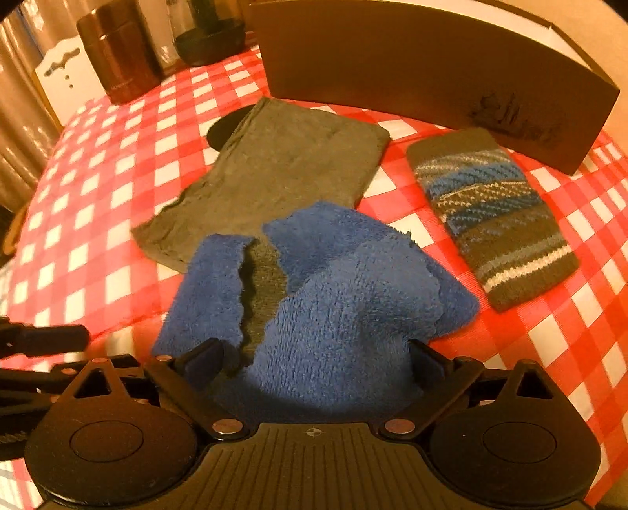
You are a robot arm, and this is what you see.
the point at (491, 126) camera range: 207mm
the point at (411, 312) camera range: 120mm
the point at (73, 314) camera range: 187mm
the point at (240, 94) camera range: 304mm
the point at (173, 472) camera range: 39mm
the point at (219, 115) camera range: 287mm
